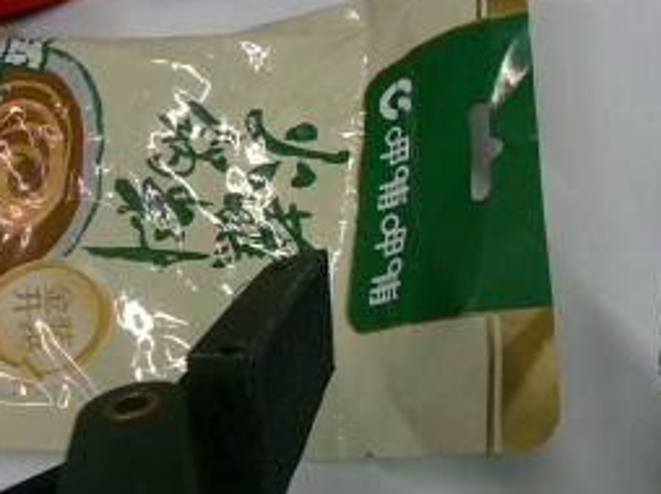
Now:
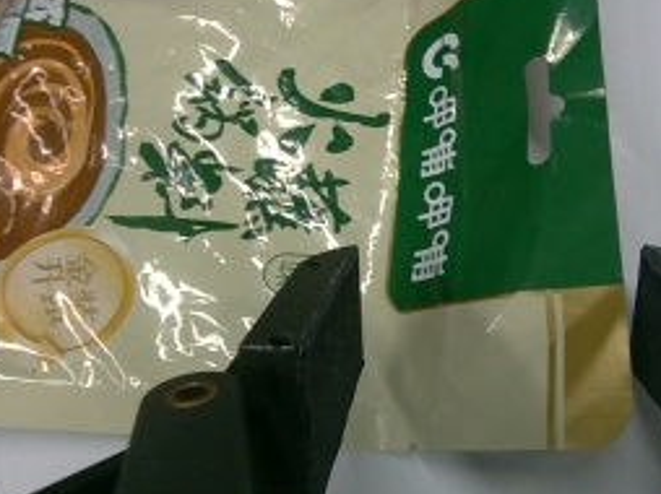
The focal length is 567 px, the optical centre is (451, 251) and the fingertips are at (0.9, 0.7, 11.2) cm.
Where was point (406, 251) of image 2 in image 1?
[364, 277]
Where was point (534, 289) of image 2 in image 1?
[476, 311]
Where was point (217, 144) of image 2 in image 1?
[189, 180]
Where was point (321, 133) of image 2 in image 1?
[286, 170]
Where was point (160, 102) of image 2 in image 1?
[135, 141]
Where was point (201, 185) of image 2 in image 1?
[174, 218]
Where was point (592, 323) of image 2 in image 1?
[526, 341]
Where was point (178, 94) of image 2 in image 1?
[152, 134]
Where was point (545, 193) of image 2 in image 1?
[485, 225]
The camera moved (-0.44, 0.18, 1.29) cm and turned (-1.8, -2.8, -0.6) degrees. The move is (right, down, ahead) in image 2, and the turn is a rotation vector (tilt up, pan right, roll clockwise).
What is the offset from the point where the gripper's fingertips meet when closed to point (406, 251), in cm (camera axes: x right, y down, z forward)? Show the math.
Match in image 1: (364, 277)
Lens distortion: small
With the camera's turn undone = (364, 277) rotated by (1.8, 2.8, 0.6) degrees = (392, 258)
Shift in x = 392 − 406 = -14 px
Pixels from centre = 392 − 451 = -59 px
Depth = (focal length × move right − pixels from centre × move ahead) / shift = (567 × (-0.44) − (-59) × 1.29) / (-14) = (-249.48 − (-76.11)) / (-14) = -173.37 / (-14) = 12.4 cm
Right of the camera = (x − centre x) × depth / focal length = (406 − 451) × 12.4 / 567 = -1.0 cm
Down from the camera = (y − centre y) × depth / focal length = (251 − 251) × 12.4 / 567 = 0.0 cm
Offset = (right, down, depth) − fingertips = (-1.0, 0.0, 12.4) − (0.9, 0.7, 11.2) = (-1.9, -0.7, 1.2) cm
Would closing now pinch that exact spot? maybe
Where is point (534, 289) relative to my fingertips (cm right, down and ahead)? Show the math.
Match in image 1: (476, 311)
Lens distortion: small
With the camera's turn undone = (476, 311) rotated by (1.8, 2.8, 0.6) degrees = (503, 294)
Shift in x = 503 − 534 = -31 px
Pixels from centre = 503 − 451 = 52 px
Depth = (focal length × move right − pixels from centre × move ahead) / shift = (567 × (-0.44) − 52 × 1.29) / (-31) = (-249.48 − 67.08) / (-31) = -316.56 / (-31) = 10.2 cm
Right of the camera = (x − centre x) × depth / focal length = (534 − 451) × 10.2 / 567 = 1.5 cm
Down from the camera = (y − centre y) × depth / focal length = (289 − 251) × 10.2 / 567 = 0.7 cm
Offset = (right, down, depth) − fingertips = (1.5, 0.7, 10.2) − (0.9, 0.7, 11.2) = (0.6, 0.0, -1.0) cm
Would closing now pinch that exact spot? yes
